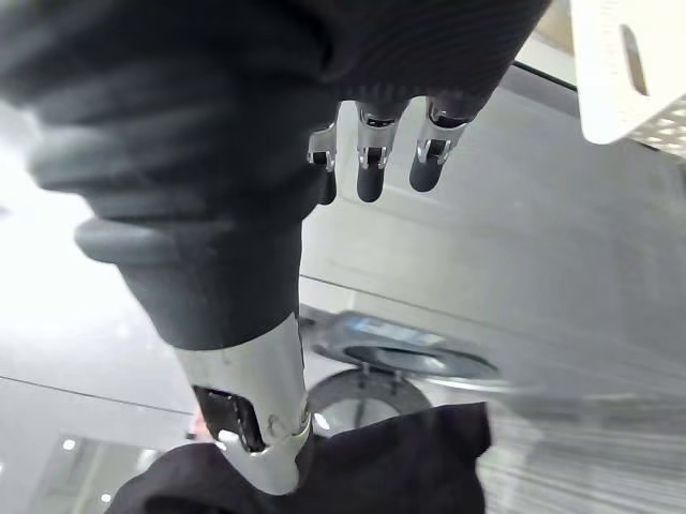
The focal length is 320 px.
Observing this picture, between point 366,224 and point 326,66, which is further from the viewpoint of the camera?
point 366,224

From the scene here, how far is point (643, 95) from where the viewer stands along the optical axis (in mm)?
292

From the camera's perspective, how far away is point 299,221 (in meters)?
0.064

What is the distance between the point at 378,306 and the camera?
16.02 inches

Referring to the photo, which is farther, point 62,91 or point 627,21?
point 627,21

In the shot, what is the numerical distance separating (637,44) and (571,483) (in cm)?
83.6

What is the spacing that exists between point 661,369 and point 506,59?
0.639 metres

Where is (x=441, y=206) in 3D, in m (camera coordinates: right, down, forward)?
(0.160, -0.093, 0.489)

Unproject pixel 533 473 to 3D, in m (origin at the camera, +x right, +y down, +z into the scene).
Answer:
(0.497, 0.518, 0.806)

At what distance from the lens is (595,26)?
32.4cm

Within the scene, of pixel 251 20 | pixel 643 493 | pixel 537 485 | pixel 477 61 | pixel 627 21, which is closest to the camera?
pixel 251 20

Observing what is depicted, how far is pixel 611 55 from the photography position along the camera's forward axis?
1.049ft

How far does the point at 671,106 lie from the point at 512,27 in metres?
0.271

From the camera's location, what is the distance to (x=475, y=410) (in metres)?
0.192

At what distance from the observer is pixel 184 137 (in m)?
0.045

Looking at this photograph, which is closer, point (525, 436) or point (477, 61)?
point (477, 61)

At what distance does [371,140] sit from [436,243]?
340mm

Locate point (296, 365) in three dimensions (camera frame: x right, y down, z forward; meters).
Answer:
(-0.009, 0.022, 0.073)

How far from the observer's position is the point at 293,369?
71 millimetres

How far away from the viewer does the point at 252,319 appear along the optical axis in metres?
0.062

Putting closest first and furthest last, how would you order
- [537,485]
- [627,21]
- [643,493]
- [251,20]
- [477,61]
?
[251,20], [477,61], [627,21], [643,493], [537,485]

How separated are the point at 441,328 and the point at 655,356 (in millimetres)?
353

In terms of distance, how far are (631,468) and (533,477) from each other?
25.9 centimetres
